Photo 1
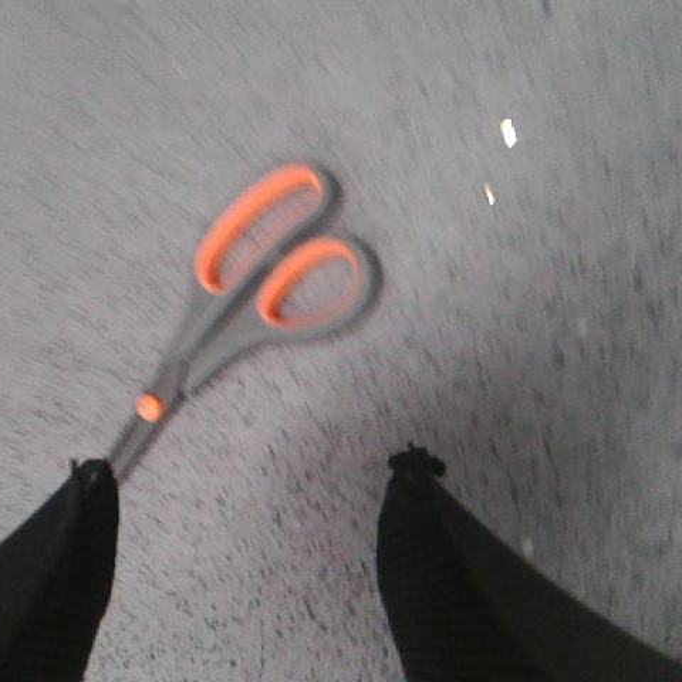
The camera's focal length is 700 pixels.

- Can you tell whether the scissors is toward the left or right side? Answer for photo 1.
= left
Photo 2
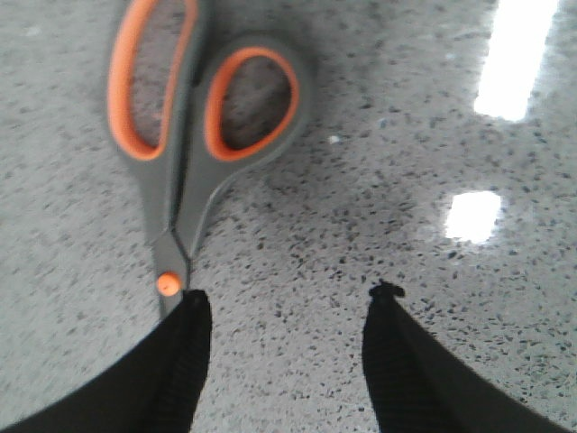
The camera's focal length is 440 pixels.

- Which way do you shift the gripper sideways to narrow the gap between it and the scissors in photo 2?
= left
